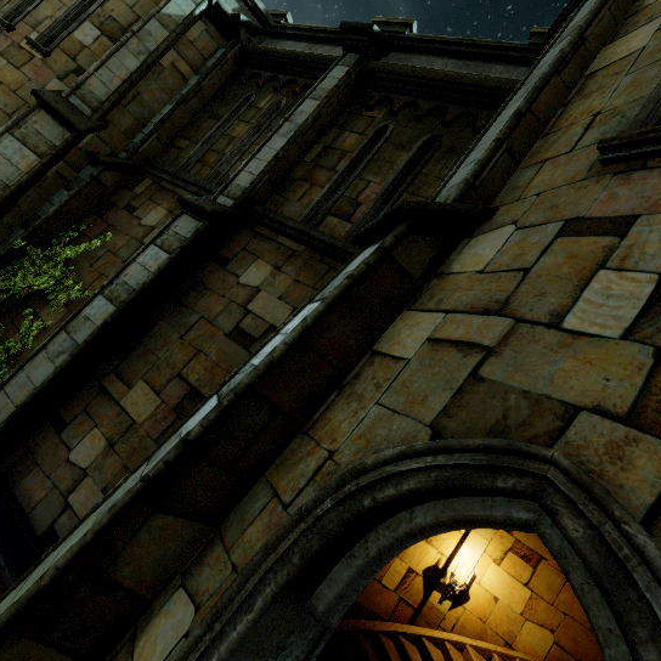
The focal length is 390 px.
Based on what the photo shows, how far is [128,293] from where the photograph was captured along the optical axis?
596 cm

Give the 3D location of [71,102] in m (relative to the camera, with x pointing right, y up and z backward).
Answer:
(-5.23, 4.55, -8.04)

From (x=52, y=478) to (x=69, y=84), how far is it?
7.99 meters

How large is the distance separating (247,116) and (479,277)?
25.2ft

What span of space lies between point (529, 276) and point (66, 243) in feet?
28.9

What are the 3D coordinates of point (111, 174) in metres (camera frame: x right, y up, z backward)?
(-4.66, 3.28, -8.39)

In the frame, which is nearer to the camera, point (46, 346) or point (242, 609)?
point (242, 609)

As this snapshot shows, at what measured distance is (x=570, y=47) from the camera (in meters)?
3.93

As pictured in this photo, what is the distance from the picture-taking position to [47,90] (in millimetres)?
7770

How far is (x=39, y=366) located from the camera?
18.5 ft

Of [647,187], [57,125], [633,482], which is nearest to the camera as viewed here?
[633,482]

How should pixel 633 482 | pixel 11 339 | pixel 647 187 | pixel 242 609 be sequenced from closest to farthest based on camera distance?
pixel 633 482 → pixel 242 609 → pixel 647 187 → pixel 11 339

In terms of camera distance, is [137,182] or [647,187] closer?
[647,187]

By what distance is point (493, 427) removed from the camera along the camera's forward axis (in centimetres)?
192

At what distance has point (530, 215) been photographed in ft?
9.98

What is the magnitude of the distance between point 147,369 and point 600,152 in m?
5.77

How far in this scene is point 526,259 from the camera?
2.66 meters

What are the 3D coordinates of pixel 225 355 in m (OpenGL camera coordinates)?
(-1.51, -0.37, -5.55)

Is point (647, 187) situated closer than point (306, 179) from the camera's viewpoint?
Yes

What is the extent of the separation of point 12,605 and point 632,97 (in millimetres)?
5602

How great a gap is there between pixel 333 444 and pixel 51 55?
10.4m

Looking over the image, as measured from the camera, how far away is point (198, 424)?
2668mm

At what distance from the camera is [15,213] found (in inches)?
307
